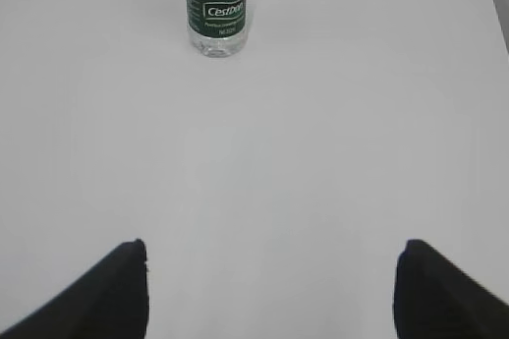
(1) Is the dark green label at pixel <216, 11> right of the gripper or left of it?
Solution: left
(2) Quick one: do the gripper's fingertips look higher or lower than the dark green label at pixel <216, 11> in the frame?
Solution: lower
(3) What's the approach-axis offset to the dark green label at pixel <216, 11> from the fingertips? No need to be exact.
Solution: approximately 359 mm
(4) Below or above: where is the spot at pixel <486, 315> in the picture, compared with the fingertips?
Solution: below
